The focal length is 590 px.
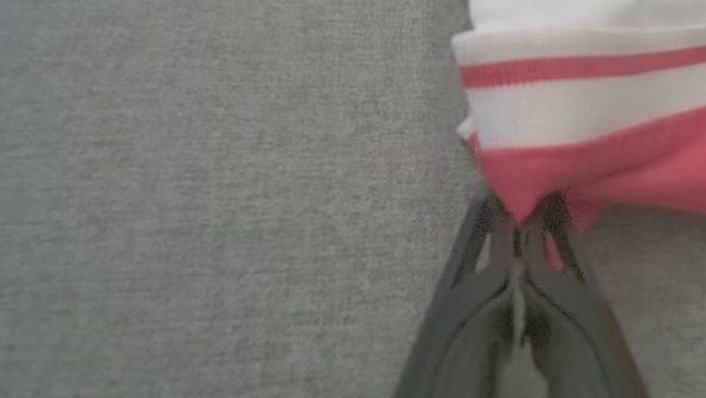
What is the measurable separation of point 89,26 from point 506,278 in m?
0.13

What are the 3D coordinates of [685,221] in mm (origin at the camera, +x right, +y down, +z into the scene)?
(71, 6, 115)

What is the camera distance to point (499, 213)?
0.09 meters

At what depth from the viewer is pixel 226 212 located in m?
0.13

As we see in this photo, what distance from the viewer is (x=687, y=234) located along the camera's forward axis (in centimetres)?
11.4

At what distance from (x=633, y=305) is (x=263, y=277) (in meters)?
0.07

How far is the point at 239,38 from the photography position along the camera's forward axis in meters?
0.15

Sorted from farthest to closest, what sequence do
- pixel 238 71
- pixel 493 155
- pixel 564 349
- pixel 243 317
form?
pixel 238 71 → pixel 243 317 → pixel 493 155 → pixel 564 349

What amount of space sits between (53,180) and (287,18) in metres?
0.06

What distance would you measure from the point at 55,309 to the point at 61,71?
5.9 centimetres

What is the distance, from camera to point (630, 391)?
6.2 centimetres

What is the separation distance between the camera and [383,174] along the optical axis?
0.13 m

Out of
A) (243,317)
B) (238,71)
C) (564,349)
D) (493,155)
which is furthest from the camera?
(238,71)

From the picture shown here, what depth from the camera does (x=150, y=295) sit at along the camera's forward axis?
0.393 feet

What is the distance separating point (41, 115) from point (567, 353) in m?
0.12

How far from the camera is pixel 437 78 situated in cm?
14.1

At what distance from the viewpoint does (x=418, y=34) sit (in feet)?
0.49

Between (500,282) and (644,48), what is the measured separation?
56 millimetres

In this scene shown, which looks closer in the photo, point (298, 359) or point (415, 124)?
point (298, 359)

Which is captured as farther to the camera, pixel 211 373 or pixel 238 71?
pixel 238 71

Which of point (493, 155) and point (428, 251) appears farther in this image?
point (428, 251)

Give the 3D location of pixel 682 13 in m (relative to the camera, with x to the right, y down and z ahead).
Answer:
(0.066, -0.038, 0.105)

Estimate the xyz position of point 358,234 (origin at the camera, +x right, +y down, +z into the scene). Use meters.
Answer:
(0.001, 0.007, 0.122)
